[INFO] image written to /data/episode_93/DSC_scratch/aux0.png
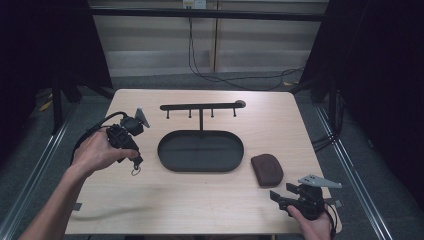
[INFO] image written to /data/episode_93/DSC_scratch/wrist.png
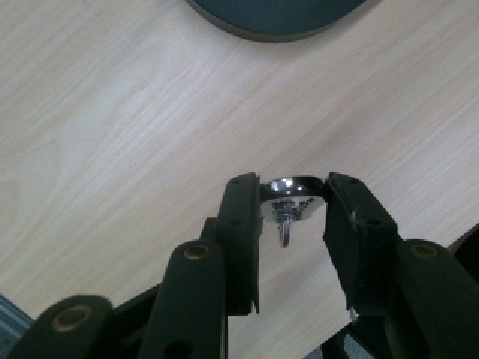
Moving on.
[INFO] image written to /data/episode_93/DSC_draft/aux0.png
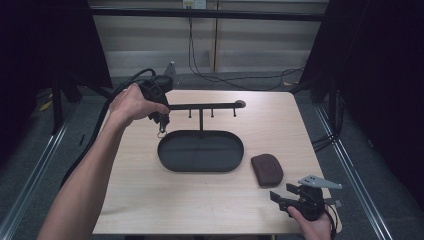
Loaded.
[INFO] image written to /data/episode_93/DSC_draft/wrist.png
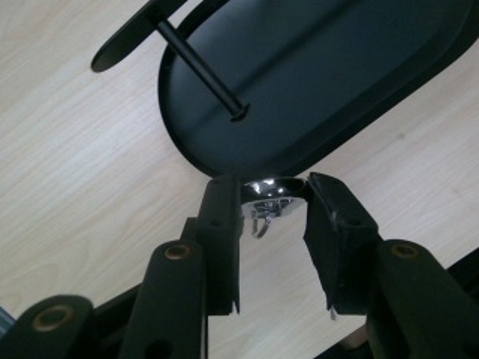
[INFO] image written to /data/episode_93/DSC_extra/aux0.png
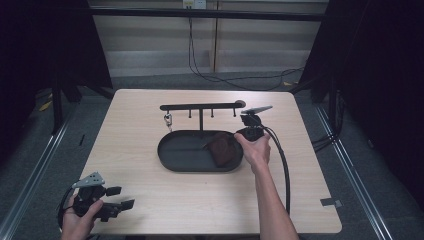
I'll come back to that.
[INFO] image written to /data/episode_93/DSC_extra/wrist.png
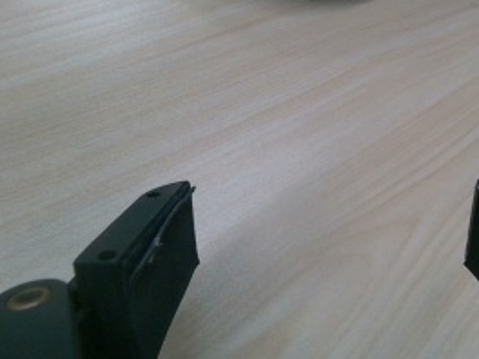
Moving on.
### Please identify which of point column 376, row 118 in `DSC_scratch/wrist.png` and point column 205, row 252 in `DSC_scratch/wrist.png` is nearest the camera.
Point column 205, row 252 in `DSC_scratch/wrist.png`

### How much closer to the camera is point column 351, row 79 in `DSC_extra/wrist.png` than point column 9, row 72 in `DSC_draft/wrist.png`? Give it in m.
0.075 metres

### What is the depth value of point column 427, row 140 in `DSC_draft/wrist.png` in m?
~0.302 metres

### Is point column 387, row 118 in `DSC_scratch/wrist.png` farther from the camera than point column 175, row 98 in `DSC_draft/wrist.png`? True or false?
False

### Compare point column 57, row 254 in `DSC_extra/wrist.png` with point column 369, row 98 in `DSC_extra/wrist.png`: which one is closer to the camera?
Point column 57, row 254 in `DSC_extra/wrist.png`

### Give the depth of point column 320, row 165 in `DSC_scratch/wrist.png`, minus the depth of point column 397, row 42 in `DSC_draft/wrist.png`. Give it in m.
-0.046 metres

